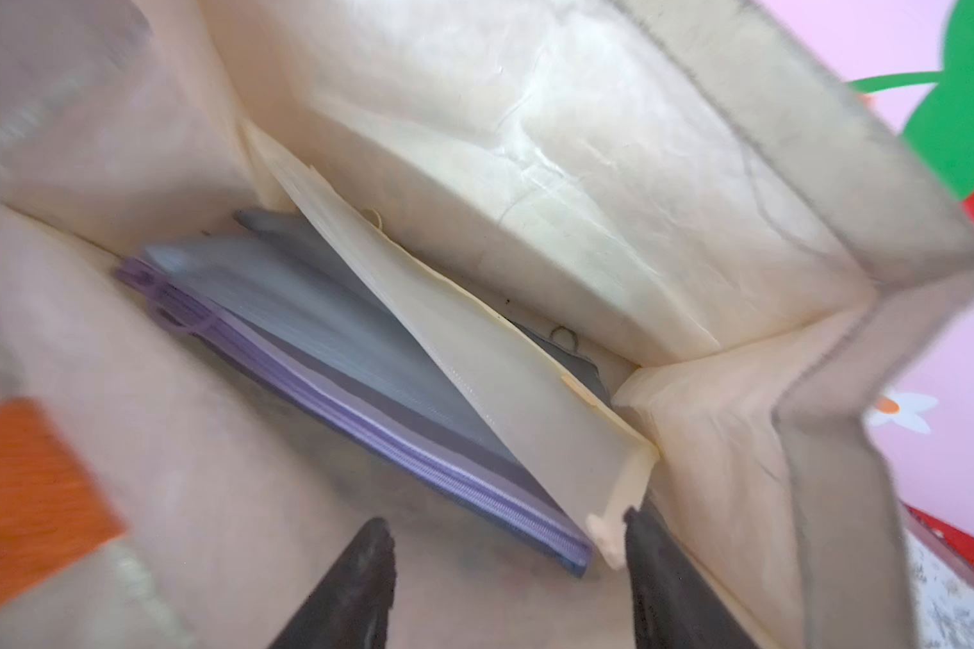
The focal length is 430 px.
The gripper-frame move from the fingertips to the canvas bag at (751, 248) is 4 in to the right, 1 in up and 4 in forward.
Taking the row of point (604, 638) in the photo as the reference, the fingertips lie above it.
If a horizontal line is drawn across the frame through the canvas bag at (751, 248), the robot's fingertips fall below it.
